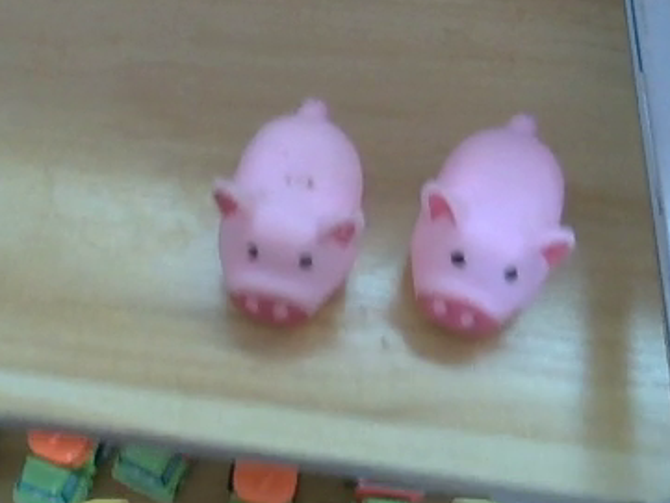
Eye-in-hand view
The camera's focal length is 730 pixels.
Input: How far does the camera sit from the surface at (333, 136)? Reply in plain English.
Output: The surface at (333, 136) lies at roughly 6.6 inches from the camera.
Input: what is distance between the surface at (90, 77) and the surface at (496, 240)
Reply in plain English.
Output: The surface at (90, 77) and the surface at (496, 240) are 4.8 inches apart.
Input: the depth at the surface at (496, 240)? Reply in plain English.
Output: Seen from the camera, the surface at (496, 240) lies at a depth of 6.0 inches.
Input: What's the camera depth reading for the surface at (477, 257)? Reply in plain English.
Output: Relative to the camera, the surface at (477, 257) sits at a depth of 6.1 inches.
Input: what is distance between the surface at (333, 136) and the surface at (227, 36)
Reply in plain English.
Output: distance from the surface at (333, 136) to the surface at (227, 36) is roughly 2.6 inches
